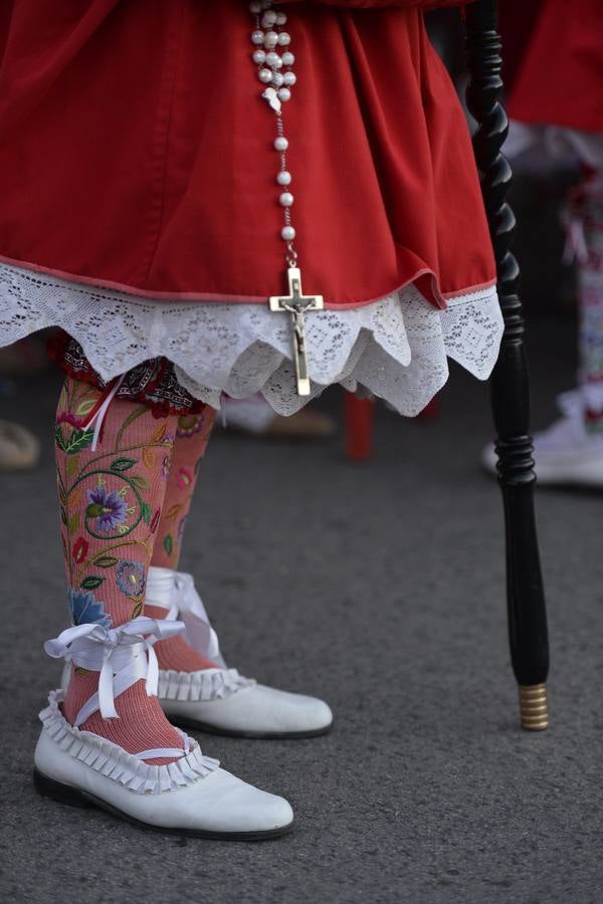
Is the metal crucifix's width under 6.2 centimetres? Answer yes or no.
yes
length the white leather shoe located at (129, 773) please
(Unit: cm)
Roughly 27 centimetres at its longest.
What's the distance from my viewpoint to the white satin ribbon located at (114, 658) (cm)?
It's about 184 centimetres away.
